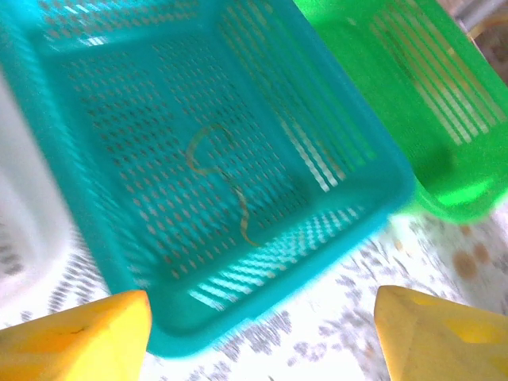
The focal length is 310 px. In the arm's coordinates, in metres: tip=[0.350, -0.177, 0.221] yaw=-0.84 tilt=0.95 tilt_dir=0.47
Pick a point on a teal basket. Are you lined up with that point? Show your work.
Teal basket: pixel (198, 325)
Spot straight below the gripper: (203, 321)
Offset right in the picture ≈ -0.003 m
Offset up in the picture ≈ -0.003 m
Picture right, in the arm's axes = (cos(yaw), sin(yaw)) = (cos(-0.84), sin(-0.84)) = (0.667, -0.745)
Picture up, in the arm's axes = (-sin(yaw), cos(yaw)) = (0.745, 0.667)
Move = offset right * picture right + offset up * picture up = -0.003 * (0.667, -0.745) + (-0.003) * (0.745, 0.667) = (-0.004, 0.000) m
Goal = tip + move = (0.350, -0.177) + (-0.004, 0.000) = (0.346, -0.177) m
Length of the move = sqrt((-0.004)^2 + 0.000^2) = 0.004 m
Lined up (within 0.02 m)? 0.004 < 0.02, so yes
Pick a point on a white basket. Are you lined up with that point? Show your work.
White basket: pixel (24, 222)
Spot straight below the gripper: (203, 321)
Offset right in the picture ≈ -0.137 m
Offset up in the picture ≈ 0.077 m
Picture right, in the arm's axes = (cos(yaw), sin(yaw)) = (cos(-0.84), sin(-0.84)) = (0.667, -0.745)
Picture up, in the arm's axes = (-sin(yaw), cos(yaw)) = (0.745, 0.667)
Move = offset right * picture right + offset up * picture up = -0.137 * (0.667, -0.745) + 0.077 * (0.745, 0.667) = (-0.034, 0.153) m
Goal = tip + move = (0.350, -0.177) + (-0.034, 0.153) = (0.316, -0.024) m
Length of the move = sqrt((-0.034)^2 + 0.153^2) = 0.157 m
Lined up (within 0.02 m)? 0.157 >= 0.02, so no
